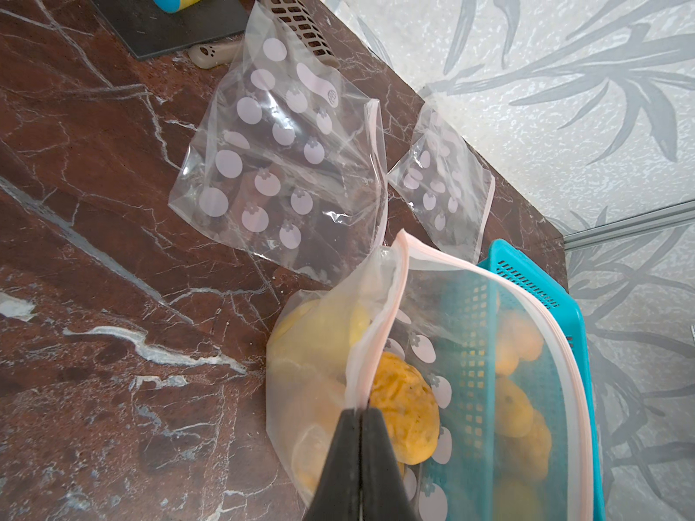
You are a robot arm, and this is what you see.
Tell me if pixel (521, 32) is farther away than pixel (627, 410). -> no
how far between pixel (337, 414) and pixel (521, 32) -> 557 mm
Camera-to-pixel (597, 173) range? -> 612 mm
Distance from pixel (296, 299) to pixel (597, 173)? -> 712 mm
